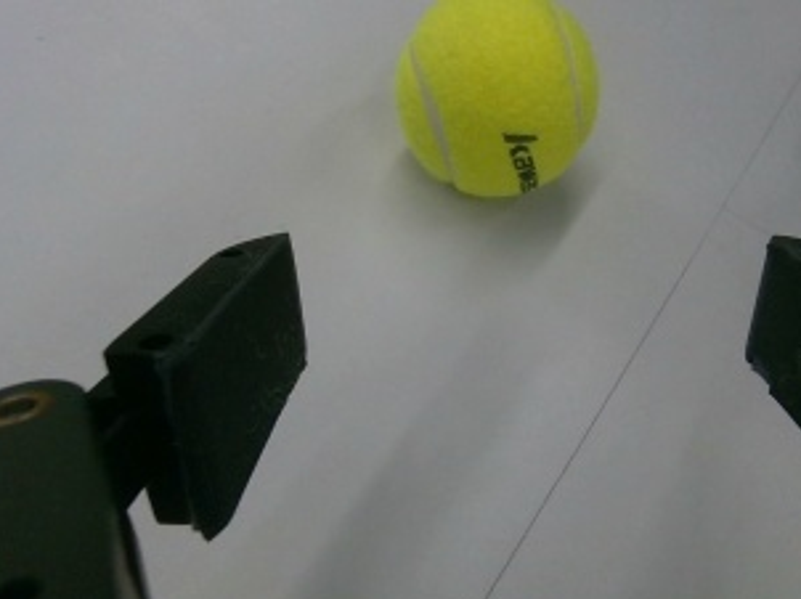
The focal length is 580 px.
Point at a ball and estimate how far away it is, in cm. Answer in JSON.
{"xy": [499, 91], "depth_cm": 16.4}
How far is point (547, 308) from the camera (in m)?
0.191
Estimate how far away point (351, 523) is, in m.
0.150
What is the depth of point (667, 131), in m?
0.246
